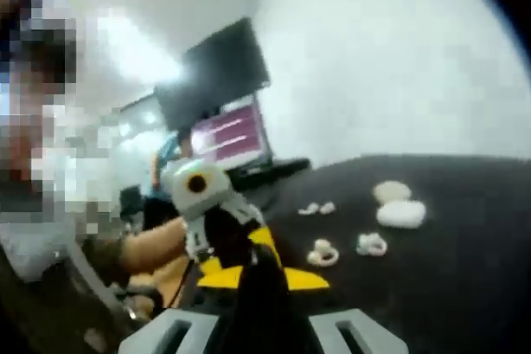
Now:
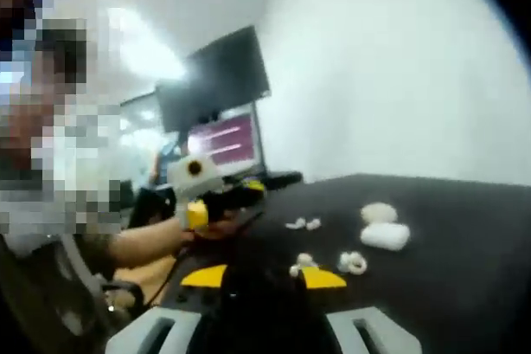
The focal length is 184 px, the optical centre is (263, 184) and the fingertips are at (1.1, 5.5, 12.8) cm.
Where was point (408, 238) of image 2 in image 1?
[425, 215]
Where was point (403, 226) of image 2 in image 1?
[418, 204]
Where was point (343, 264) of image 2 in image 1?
[362, 246]
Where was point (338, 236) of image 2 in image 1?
[353, 219]
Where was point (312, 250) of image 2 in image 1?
[329, 235]
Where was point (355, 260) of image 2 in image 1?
[374, 242]
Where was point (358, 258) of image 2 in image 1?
[377, 239]
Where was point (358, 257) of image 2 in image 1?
[377, 238]
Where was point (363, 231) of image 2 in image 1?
[379, 212]
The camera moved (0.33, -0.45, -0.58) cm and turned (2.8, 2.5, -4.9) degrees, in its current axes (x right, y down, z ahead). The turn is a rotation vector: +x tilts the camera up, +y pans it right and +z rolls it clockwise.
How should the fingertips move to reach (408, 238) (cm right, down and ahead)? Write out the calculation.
In image 1: (425, 215)
Lens distortion: too large to triangulate
Estimated depth ~ 16.4 cm
Right of the camera ~ 17.5 cm
Down from the camera ~ 6.5 cm
Offset = (right, down, depth) - fingertips = (17.5, 6.5, 16.4) - (1.1, 5.5, 12.8) = (16.4, 1.0, 3.6) cm
Would the fingertips close on that exact spot? no
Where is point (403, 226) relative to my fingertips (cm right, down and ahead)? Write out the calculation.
In image 1: (418, 204)
Lens distortion: too large to triangulate
Estimated depth ~ 16.5 cm
Right of the camera ~ 16.3 cm
Down from the camera ~ 4.9 cm
Offset = (right, down, depth) - fingertips = (16.3, 4.9, 16.5) - (1.1, 5.5, 12.8) = (15.2, -0.6, 3.7) cm
Would the fingertips close on that exact spot? no
